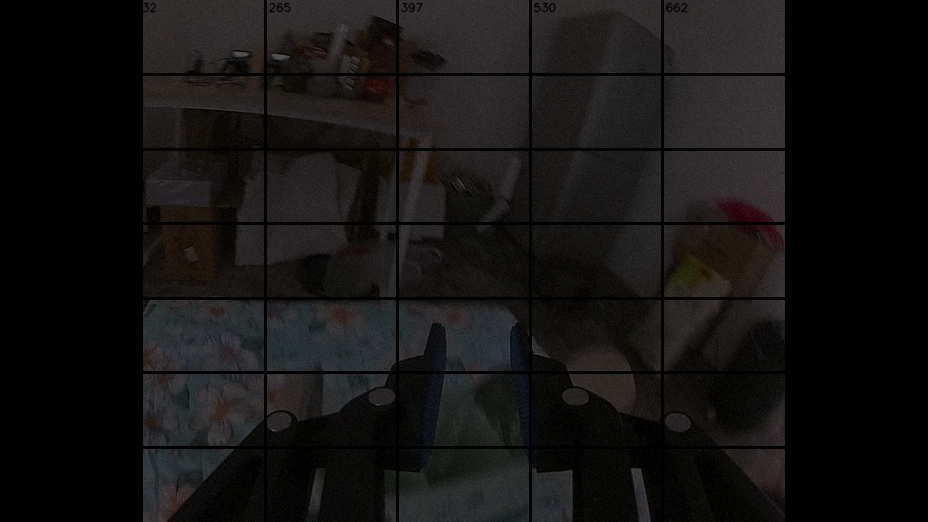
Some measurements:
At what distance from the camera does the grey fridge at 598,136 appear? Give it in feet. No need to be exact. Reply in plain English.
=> Its depth is about 6 feet.
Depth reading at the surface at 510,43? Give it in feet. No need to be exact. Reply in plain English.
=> The camera is 6 feet from the surface at 510,43.
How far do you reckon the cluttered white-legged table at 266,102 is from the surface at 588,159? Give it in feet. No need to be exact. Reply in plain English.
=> They're about 6 feet apart.
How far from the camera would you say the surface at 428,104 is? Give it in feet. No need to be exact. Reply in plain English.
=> The surface at 428,104 sits about 7 feet away.
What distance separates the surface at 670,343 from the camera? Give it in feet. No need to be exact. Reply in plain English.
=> 4 feet or so.
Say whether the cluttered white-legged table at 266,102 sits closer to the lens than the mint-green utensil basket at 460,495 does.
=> no
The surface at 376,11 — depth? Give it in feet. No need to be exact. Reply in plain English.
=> That's 5 feet.
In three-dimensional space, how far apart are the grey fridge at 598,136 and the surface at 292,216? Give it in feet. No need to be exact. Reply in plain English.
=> Close to 6 feet.
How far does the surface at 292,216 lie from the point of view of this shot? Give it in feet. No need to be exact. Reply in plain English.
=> The camera is 4 feet from the surface at 292,216.
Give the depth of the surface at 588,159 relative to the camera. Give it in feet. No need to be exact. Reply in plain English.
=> About 6 feet from the camera.
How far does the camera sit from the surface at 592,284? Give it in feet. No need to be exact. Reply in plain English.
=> It's 5 feet away.
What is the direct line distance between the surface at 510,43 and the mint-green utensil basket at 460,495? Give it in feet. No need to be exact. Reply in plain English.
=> Best guess: 8 feet.
